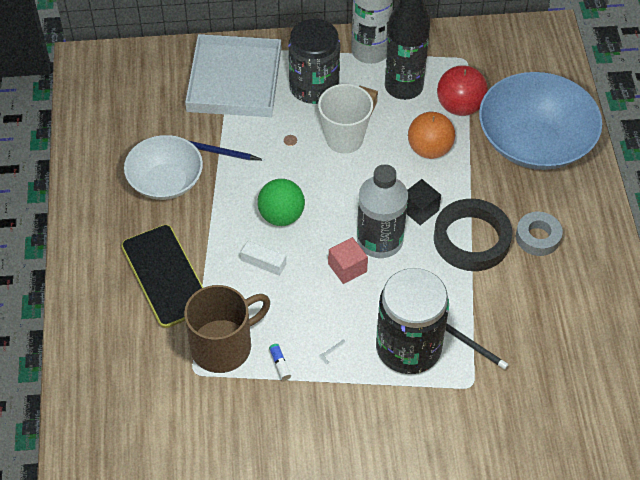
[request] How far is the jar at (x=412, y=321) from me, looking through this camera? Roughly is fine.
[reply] roughly 1.5m
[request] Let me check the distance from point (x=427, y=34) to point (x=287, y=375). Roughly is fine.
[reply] roughly 0.5m
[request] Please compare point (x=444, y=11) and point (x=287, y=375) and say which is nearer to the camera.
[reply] point (x=287, y=375)
